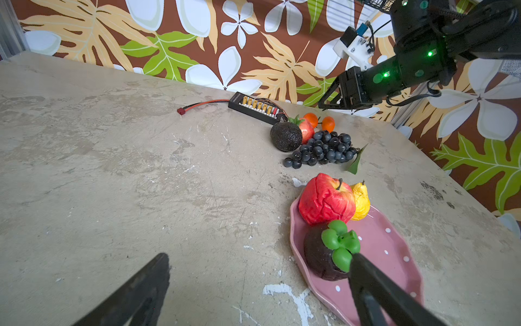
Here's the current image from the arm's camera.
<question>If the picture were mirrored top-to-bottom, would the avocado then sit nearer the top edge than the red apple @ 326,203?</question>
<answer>no</answer>
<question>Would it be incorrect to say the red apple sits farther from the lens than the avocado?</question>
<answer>yes</answer>
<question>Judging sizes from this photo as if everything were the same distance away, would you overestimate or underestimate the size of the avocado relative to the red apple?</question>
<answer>underestimate</answer>
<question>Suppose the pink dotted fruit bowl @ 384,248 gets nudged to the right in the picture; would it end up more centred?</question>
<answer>no</answer>
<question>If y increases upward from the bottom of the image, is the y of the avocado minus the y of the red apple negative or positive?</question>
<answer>positive</answer>
